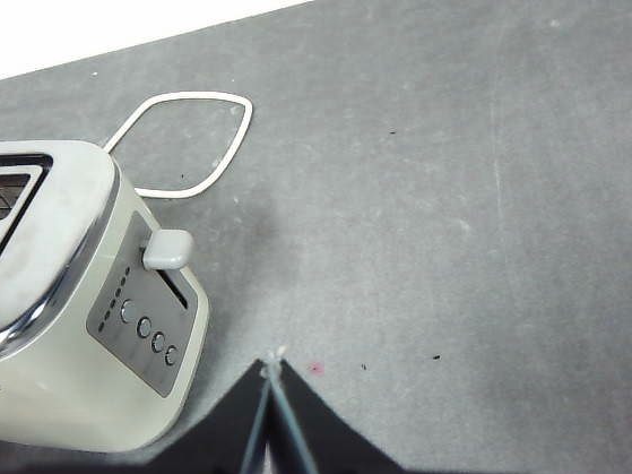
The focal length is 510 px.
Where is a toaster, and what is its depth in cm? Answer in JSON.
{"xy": [58, 308], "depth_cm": 25.3}
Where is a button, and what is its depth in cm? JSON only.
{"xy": [143, 327], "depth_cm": 31.5}
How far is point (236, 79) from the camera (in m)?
0.62
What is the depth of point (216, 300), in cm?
44.5
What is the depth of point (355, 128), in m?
0.53
